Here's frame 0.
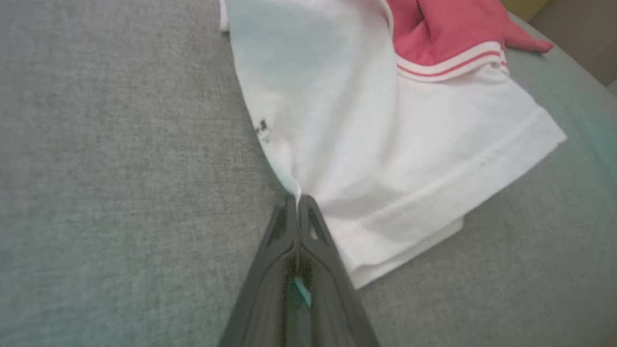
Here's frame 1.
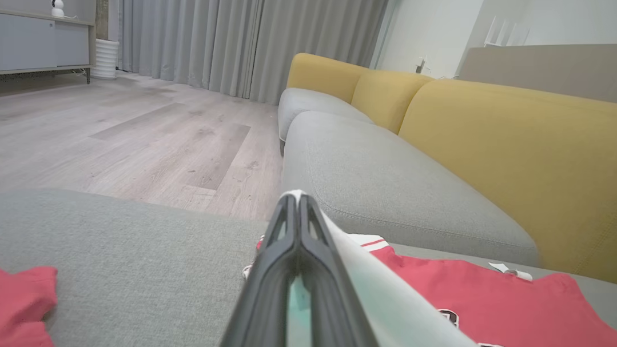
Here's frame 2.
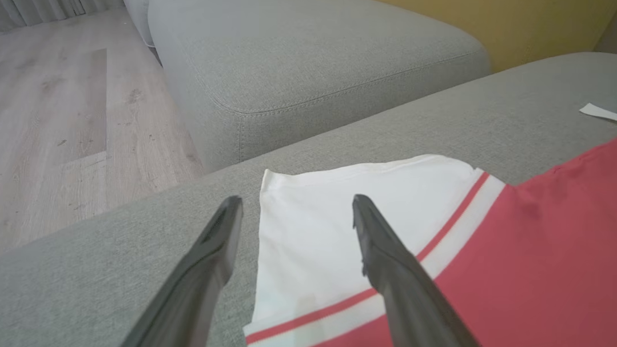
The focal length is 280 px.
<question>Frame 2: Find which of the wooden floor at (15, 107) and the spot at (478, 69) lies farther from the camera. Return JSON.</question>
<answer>{"estimate": "wooden floor at (15, 107)"}</answer>
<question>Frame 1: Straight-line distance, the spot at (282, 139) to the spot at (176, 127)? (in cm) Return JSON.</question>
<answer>{"estimate_cm": 70.6}</answer>
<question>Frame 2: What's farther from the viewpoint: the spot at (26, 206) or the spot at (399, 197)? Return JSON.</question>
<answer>{"estimate": "spot at (26, 206)"}</answer>
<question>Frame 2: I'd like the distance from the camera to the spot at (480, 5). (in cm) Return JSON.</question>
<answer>{"estimate_cm": 58.2}</answer>
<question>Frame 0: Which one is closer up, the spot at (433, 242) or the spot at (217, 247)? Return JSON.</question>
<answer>{"estimate": "spot at (217, 247)"}</answer>
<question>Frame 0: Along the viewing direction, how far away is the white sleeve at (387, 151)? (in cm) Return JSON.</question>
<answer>{"estimate_cm": 11.1}</answer>
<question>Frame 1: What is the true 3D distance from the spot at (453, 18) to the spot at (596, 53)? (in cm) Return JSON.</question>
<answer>{"estimate_cm": 108.3}</answer>
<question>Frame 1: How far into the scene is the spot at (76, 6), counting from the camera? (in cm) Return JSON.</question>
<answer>{"estimate_cm": 232.5}</answer>
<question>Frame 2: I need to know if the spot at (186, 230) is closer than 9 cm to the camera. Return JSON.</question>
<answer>{"estimate": false}</answer>
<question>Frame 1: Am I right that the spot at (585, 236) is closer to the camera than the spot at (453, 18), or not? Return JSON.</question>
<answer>{"estimate": true}</answer>
